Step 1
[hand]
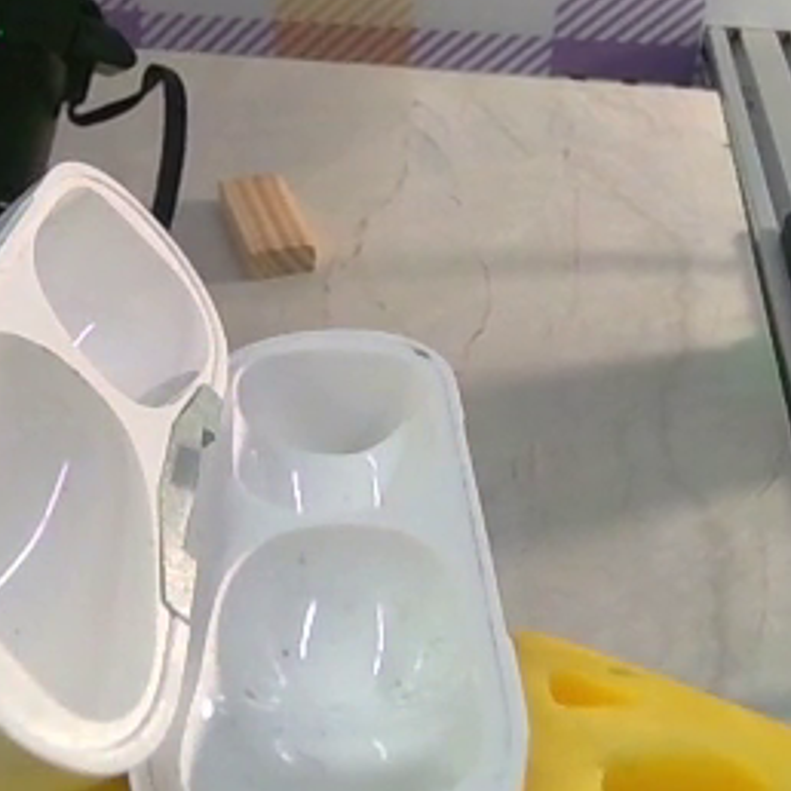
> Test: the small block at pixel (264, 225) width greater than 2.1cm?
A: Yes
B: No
A
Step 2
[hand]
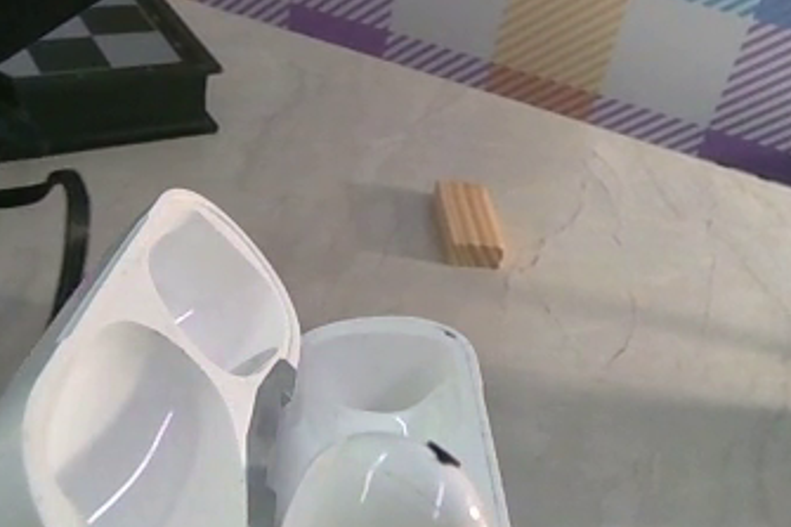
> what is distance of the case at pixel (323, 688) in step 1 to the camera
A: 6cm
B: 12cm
A
